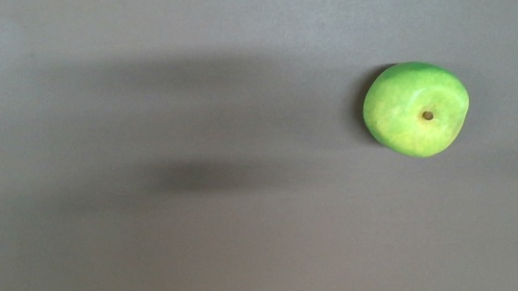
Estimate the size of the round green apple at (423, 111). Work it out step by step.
Real size ≈ 8.0 cm
Edge pixels: (371, 85), (459, 130)
Apparent size = √((459 - 371)² + (130 - 85)²) = 99 px
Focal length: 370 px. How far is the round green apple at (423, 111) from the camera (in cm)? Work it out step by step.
Depth = focal length · real size / apparent size = 370 · 8.0 / 99 = 29.9 cm
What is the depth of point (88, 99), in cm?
36.0
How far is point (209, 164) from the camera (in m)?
0.38
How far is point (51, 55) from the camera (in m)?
0.35
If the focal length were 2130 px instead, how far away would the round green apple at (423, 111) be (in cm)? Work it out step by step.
Depth = focal length · real size / apparent size = 2130 · 8.0 / 99 = 172.1 cm
